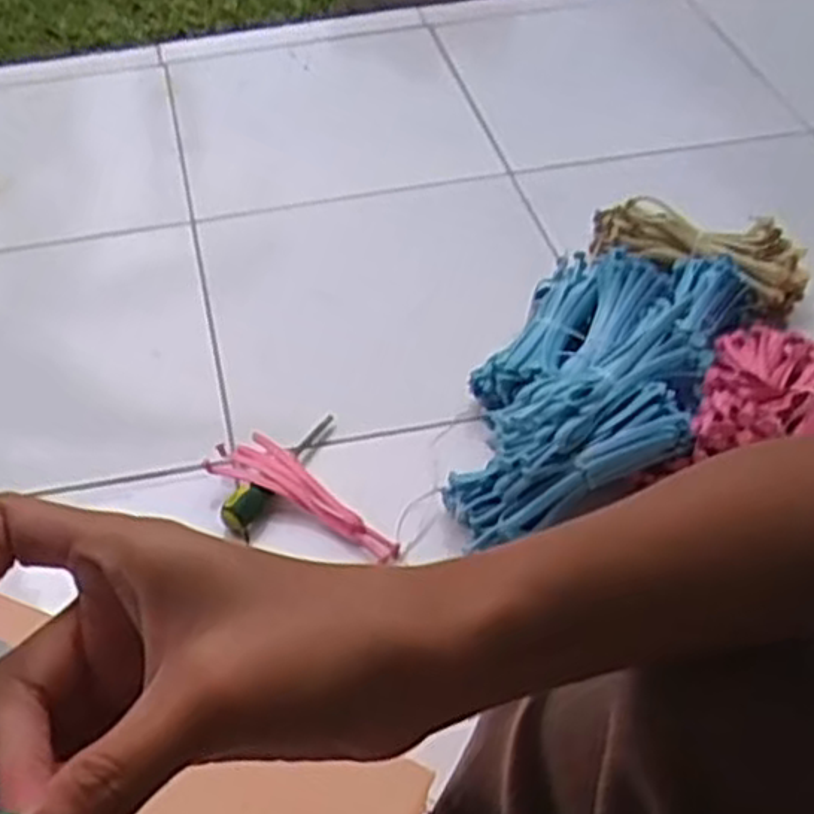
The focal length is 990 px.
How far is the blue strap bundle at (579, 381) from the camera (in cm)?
93.2
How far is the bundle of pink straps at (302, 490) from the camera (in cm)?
90.9
